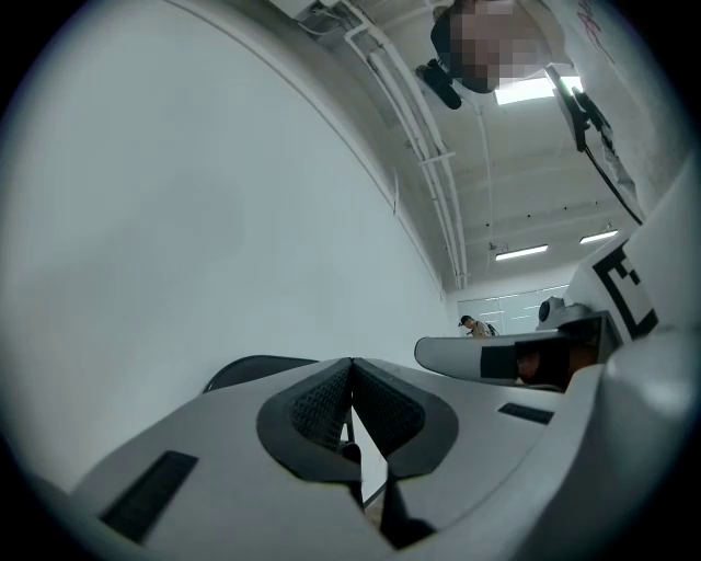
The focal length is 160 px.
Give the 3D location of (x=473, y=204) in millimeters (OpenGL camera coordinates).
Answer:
(2339, 1410, -2561)

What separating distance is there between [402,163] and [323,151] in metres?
2.052

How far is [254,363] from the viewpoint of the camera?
12.22 inches

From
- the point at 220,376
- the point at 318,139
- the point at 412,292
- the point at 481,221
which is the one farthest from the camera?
the point at 481,221

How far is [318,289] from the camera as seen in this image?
513 millimetres

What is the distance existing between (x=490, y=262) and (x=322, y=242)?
435.1 centimetres

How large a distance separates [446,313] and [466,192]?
258.9 centimetres

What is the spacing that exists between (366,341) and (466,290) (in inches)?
151.59

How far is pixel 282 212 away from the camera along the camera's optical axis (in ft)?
1.437

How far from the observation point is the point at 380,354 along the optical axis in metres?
0.772

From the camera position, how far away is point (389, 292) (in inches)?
37.67

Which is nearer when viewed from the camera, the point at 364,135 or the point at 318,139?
the point at 318,139

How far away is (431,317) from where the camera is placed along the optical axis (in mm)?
1851

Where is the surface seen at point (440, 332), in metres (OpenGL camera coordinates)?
(1.456, -0.881, -2.406)

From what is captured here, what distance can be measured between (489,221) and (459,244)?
1.408 metres

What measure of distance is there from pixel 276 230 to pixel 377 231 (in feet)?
2.183

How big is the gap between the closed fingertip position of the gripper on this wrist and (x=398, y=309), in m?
0.982

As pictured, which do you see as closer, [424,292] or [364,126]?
[364,126]

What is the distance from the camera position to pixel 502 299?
2.876 meters

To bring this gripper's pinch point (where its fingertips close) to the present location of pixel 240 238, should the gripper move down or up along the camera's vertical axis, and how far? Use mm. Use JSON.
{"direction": "up", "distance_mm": 146}

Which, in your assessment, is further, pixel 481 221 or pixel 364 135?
pixel 481 221

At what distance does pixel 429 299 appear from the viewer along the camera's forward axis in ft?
6.314

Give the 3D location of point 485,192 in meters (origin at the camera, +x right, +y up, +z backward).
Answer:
(2.411, 1.540, -2.263)

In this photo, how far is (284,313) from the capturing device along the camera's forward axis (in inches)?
15.89

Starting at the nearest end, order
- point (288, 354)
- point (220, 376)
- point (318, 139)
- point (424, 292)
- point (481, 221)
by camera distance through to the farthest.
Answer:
point (220, 376)
point (288, 354)
point (318, 139)
point (424, 292)
point (481, 221)

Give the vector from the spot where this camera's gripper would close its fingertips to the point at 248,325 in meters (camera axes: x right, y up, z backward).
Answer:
(-0.234, -0.052, -0.213)

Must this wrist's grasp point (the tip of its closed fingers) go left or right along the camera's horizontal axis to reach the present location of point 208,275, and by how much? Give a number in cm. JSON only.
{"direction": "left", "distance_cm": 29.1}
